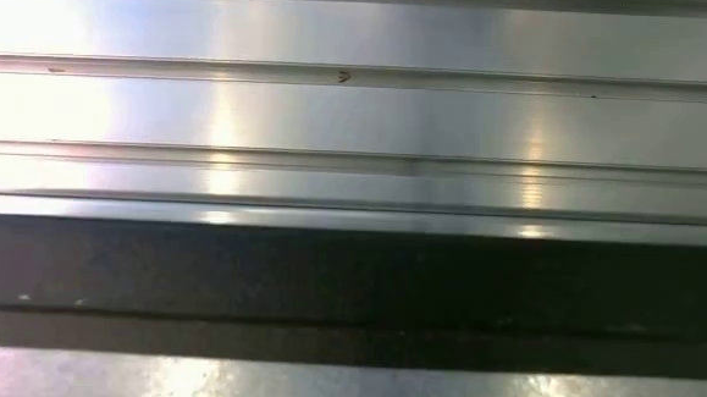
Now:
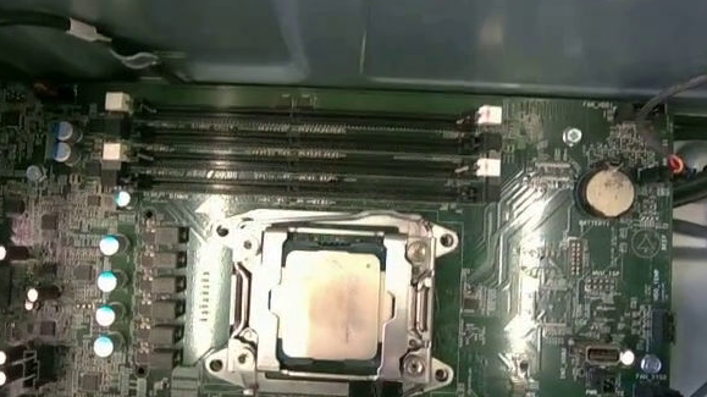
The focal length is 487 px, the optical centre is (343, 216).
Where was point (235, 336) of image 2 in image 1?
out of view
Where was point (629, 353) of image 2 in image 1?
out of view
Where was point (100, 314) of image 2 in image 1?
out of view
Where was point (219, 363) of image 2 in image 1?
out of view
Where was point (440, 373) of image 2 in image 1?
out of view
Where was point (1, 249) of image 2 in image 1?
out of view
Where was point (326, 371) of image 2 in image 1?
out of view
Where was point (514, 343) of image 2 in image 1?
out of view
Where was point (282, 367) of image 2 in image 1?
out of view
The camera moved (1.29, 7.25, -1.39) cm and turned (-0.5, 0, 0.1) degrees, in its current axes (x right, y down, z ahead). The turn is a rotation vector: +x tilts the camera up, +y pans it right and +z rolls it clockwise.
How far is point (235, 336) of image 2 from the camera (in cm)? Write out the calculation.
In image 1: out of view, so can't triangulate
Depth by eye: about 19.8 cm
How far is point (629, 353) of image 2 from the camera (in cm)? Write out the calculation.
In image 1: out of view, so can't triangulate
Depth by eye: about 19.0 cm
